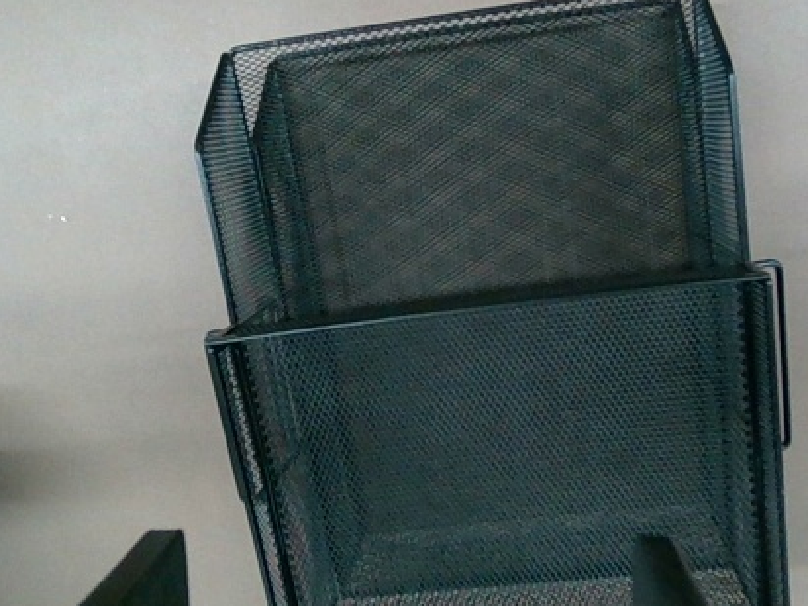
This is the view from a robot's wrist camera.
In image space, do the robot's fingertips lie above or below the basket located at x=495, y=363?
below

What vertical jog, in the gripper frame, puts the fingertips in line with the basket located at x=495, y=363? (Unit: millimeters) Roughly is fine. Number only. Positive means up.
-30

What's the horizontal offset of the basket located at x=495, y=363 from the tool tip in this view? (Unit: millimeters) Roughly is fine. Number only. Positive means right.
31

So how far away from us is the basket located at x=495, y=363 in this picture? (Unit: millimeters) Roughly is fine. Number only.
476

